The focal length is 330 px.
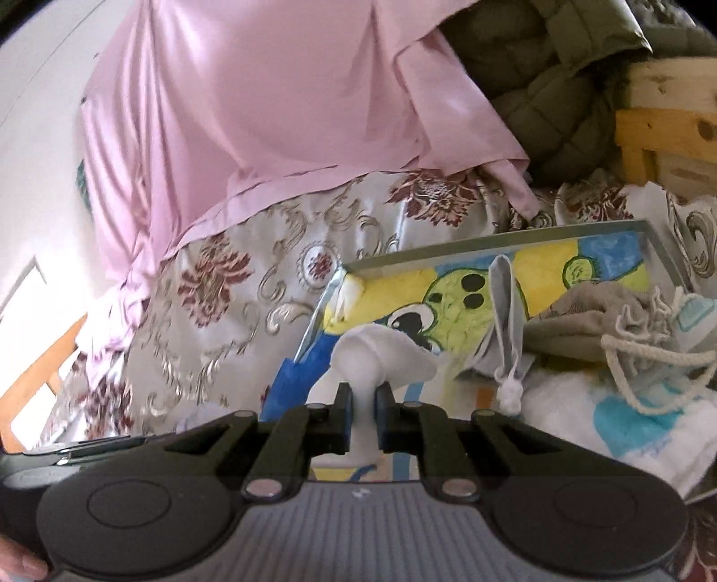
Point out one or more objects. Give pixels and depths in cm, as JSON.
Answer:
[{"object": "pink sheet", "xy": [269, 112], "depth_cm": 67.3}, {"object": "olive quilted jacket", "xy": [551, 90], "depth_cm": 33.0}, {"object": "grey drawstring pouch", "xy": [596, 323], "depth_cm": 14.4}]

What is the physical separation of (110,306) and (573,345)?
830mm

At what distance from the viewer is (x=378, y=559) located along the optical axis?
3.9 centimetres

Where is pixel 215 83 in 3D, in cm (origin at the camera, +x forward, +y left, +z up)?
(63.1, 37.0, 57.6)

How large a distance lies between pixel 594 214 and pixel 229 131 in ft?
2.510

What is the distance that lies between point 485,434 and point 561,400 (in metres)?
0.116

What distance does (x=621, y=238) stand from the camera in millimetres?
240

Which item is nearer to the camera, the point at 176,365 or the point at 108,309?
the point at 176,365

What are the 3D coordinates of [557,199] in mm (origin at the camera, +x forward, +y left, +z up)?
(377, -265, 152)

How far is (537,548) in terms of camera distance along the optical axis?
36 mm

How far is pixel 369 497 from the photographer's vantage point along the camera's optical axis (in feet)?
0.178

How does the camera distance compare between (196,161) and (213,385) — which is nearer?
(213,385)

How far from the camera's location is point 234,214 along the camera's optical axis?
1.768ft

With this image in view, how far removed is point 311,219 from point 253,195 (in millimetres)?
152

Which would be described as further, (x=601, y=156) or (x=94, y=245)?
(x=94, y=245)

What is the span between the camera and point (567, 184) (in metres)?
0.402

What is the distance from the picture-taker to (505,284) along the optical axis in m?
0.194

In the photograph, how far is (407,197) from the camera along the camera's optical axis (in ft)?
1.360
